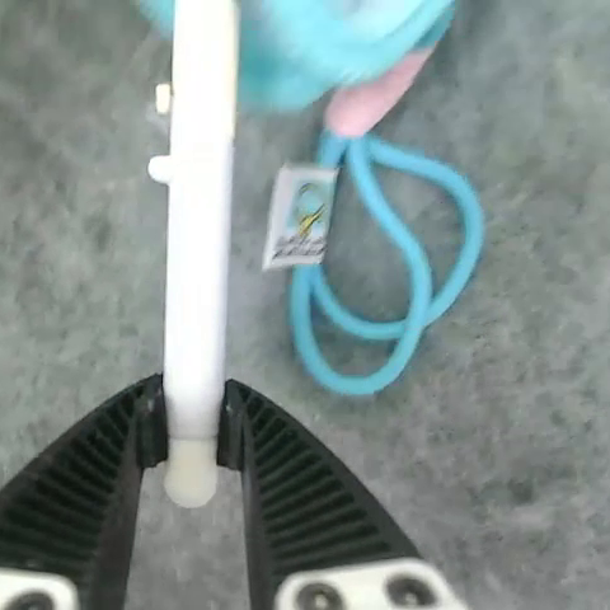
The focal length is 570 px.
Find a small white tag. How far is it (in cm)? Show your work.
Position in the image: (304, 187)
Edges: (293, 265), (307, 165)
Apparent size = √((307 - 293)² + (265 - 165)²) = 101 px
Real size ≈ 3.1 cm
Depth = focal length · real size / apparent size = 570 · 3.1 / 101 = 17.5 cm
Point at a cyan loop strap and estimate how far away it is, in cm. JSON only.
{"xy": [366, 151], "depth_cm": 18.2}
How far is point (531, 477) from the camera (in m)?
0.217
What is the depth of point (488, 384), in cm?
20.9
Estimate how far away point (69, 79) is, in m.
0.171
